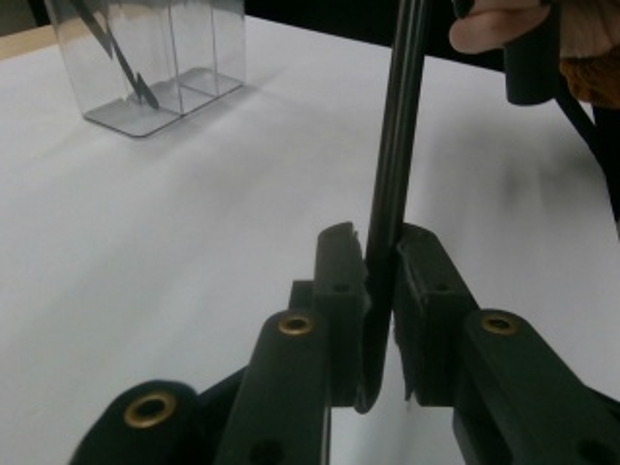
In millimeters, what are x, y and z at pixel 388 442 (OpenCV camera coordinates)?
(29, 77, 152)

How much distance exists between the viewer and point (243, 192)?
0.848 feet

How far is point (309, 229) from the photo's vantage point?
238mm

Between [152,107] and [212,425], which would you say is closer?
[212,425]

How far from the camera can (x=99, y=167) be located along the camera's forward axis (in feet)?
0.87

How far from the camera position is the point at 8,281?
0.20 m

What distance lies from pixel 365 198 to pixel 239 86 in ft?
0.58

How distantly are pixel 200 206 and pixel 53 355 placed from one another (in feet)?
0.35

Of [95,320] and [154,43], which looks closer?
[95,320]

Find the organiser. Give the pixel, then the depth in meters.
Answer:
(165,59), 0.285 meters

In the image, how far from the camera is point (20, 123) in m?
0.30

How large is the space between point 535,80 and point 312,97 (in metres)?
0.21

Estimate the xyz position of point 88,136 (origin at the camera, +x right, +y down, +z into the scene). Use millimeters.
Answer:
(-150, -65, 293)

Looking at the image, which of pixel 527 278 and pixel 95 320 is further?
pixel 527 278

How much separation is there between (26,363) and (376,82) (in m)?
0.35

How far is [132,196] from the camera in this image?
24.8cm

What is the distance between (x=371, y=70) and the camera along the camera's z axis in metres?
0.42

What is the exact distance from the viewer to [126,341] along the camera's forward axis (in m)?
0.18
